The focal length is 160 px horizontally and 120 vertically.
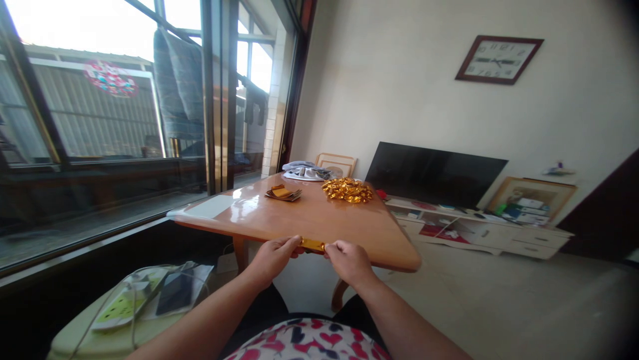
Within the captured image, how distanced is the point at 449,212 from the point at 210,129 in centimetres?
232.3

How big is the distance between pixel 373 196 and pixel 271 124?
4.994 ft

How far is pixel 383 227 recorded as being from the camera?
61.1 centimetres

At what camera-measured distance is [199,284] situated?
577 millimetres

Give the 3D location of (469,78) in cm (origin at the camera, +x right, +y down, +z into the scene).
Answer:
(133.7, -127.1, 144.5)

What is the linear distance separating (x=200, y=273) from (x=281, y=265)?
0.568 m

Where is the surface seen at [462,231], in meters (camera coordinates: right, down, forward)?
(1.646, 0.720, 1.858)

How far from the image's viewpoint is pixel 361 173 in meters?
1.934

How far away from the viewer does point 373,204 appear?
0.883m

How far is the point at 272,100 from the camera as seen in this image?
1625mm

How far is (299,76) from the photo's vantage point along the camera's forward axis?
1494 mm

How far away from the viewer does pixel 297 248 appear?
1.213ft

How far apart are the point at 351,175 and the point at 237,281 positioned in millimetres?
1858

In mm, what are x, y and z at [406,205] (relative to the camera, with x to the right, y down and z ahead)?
(934, 302, 1746)

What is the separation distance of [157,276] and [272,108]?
1827 mm

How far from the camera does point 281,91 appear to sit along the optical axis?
1.581m

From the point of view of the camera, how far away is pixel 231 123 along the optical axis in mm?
891

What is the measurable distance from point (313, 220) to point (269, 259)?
0.320 m
